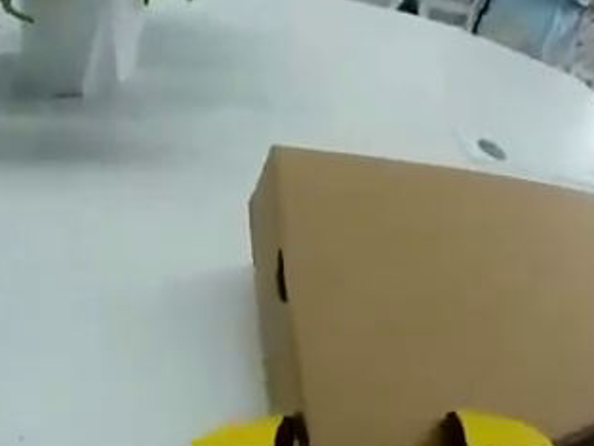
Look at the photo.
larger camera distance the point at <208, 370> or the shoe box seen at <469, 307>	The point at <208, 370>.
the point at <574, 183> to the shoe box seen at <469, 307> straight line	435 millimeters.
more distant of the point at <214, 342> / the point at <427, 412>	The point at <214, 342>.
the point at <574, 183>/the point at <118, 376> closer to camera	The point at <118, 376>.
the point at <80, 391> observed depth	180 millimeters.
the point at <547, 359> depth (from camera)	133 millimeters.
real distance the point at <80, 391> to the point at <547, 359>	225 millimeters.
